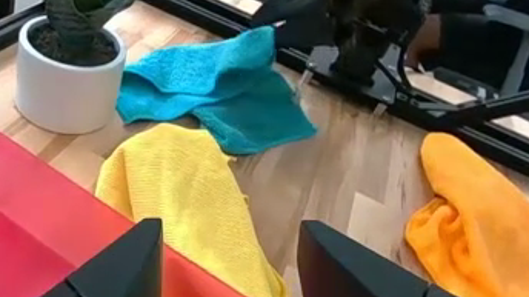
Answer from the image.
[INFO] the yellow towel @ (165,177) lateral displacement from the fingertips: 3cm left
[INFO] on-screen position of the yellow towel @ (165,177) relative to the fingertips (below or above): above
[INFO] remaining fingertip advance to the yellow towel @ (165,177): 25cm
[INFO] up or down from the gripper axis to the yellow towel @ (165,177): down
